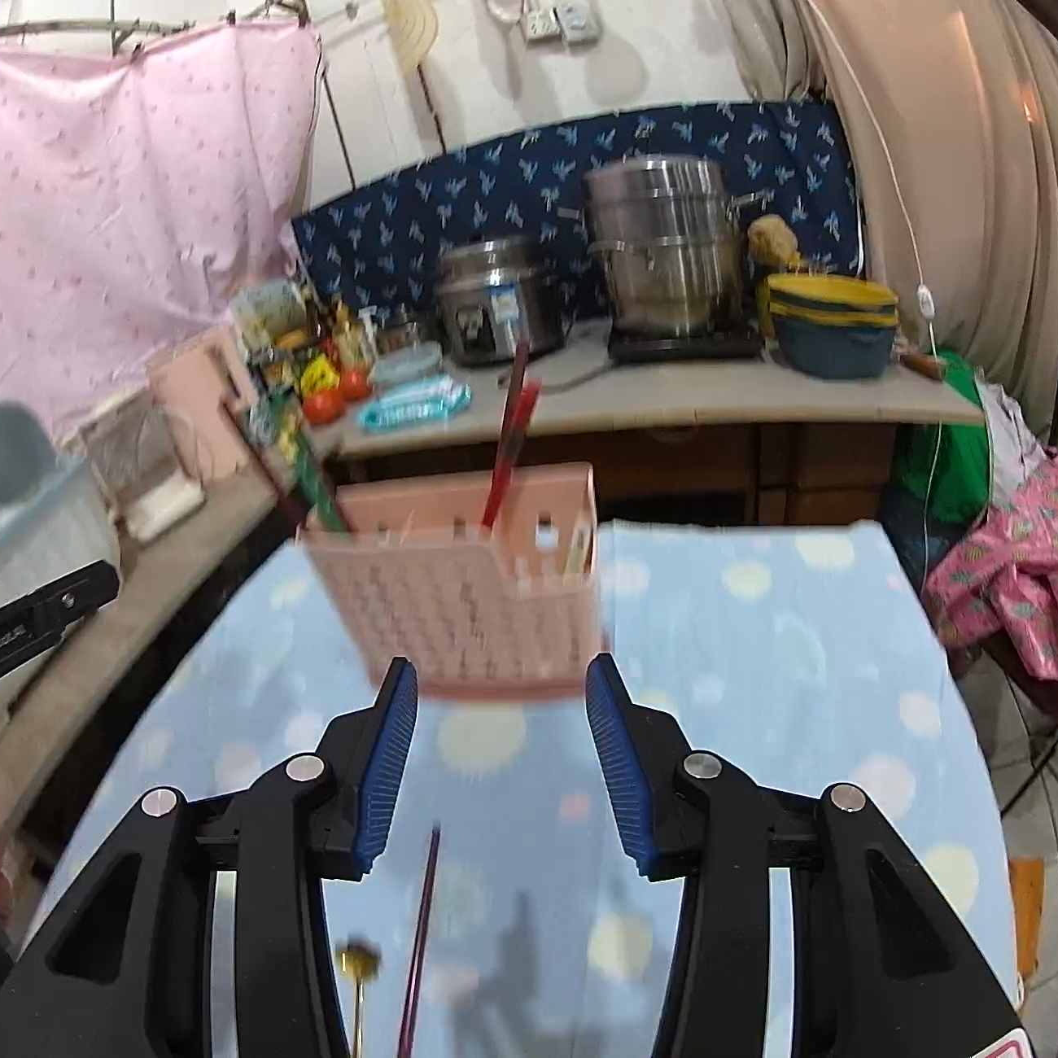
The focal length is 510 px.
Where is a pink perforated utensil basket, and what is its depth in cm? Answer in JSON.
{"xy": [485, 611], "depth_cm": 30.3}
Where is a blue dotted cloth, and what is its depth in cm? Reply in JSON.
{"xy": [792, 652], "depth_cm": 32.0}
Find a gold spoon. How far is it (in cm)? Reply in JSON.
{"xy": [358, 956], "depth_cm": 19.7}
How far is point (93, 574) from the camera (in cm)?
16.4
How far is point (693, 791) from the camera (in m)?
0.071
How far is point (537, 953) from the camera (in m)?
0.198
